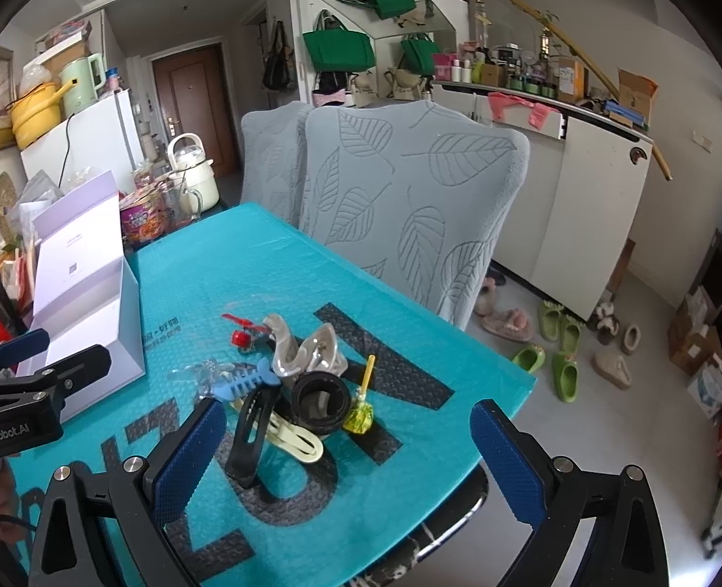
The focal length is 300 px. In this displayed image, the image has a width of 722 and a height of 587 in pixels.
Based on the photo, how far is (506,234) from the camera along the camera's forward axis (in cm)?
143.6

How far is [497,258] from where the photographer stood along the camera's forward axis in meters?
1.565

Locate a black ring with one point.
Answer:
(319, 399)

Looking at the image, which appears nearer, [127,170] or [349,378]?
[349,378]

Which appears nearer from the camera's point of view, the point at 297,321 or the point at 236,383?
the point at 236,383

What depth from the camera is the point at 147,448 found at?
0.633 feet

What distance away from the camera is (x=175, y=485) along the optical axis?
5.9 cm

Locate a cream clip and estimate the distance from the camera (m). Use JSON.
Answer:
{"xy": [297, 440], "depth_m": 0.184}

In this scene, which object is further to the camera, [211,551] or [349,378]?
[349,378]

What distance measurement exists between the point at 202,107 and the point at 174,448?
13.784 feet

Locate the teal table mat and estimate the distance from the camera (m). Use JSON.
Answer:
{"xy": [268, 264], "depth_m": 0.399}

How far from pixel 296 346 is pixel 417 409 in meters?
0.116

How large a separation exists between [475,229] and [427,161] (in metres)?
0.136

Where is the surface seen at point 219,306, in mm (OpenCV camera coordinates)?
(-177, 14, 342)

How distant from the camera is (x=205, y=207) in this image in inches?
23.24

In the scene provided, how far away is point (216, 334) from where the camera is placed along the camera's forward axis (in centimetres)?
30.3

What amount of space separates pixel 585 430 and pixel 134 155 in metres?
2.054

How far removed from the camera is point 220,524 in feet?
0.498

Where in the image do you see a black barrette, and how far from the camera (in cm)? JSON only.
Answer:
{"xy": [249, 433], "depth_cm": 18.8}

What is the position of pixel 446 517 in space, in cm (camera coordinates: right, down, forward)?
(6.5, 15.9, 16.2)

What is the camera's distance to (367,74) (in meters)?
1.750
